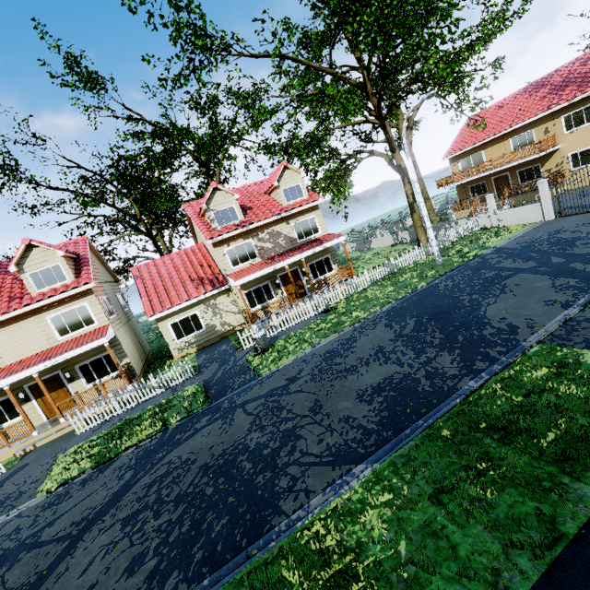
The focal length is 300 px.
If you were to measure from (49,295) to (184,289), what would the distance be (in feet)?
22.2

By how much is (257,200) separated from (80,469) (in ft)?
57.3

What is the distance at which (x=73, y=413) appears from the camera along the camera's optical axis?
14.8m

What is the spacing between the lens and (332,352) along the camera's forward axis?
1197cm

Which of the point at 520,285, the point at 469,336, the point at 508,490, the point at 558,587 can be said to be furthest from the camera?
the point at 520,285

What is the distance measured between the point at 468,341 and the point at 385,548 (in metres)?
6.51

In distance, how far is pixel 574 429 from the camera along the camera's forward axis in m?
5.07

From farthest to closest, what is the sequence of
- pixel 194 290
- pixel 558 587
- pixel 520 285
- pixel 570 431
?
pixel 194 290, pixel 520 285, pixel 570 431, pixel 558 587

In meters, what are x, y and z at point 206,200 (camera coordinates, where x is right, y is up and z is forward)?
(-5.48, 5.89, 18.38)

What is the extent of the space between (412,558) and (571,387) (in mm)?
4674

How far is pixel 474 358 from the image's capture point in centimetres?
817

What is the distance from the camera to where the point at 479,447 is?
5.48 m

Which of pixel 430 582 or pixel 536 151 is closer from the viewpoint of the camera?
pixel 430 582

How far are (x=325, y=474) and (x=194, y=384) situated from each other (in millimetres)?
8924

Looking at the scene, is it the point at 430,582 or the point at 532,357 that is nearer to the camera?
the point at 430,582

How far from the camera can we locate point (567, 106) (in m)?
23.2

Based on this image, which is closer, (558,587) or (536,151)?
(558,587)

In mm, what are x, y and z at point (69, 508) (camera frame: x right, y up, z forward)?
(-6578, -6228, 8609)

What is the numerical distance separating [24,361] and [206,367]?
8.96 m

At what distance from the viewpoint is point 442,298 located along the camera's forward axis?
42.8 feet

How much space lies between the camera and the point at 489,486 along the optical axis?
4.75 meters

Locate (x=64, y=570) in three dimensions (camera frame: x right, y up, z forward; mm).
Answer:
(-5088, -6063, 6500)

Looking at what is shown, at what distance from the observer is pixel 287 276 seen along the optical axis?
20.6 meters
